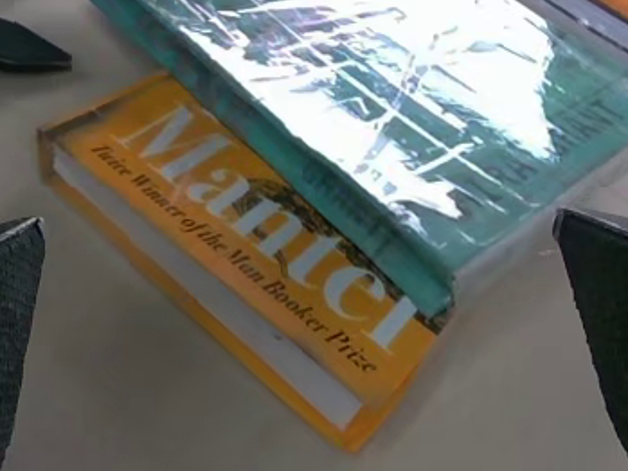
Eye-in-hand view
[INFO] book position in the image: (391,85)
